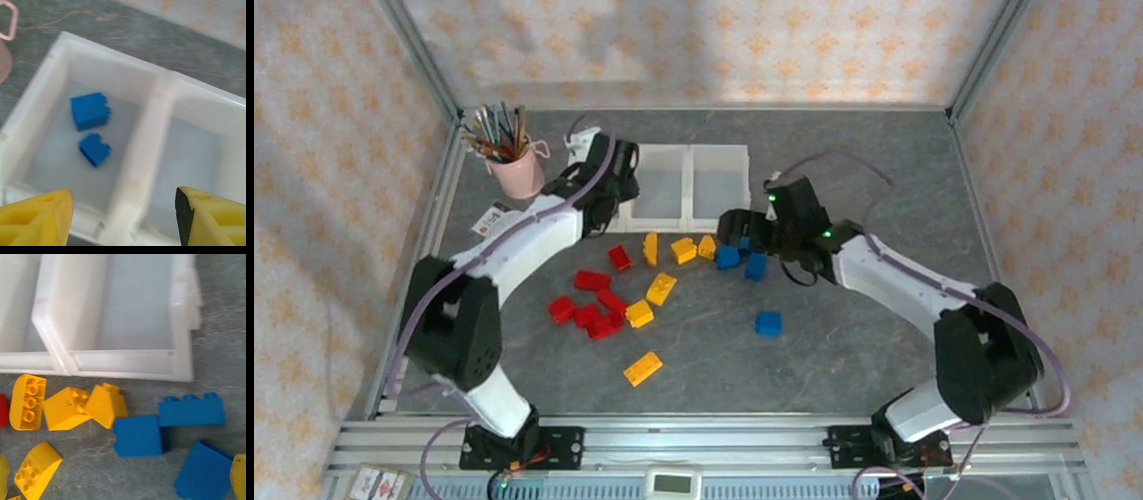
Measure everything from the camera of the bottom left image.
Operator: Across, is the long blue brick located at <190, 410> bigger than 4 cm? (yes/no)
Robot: No.
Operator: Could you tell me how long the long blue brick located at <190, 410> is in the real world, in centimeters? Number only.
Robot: 4.7
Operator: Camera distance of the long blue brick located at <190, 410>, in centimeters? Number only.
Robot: 16.5
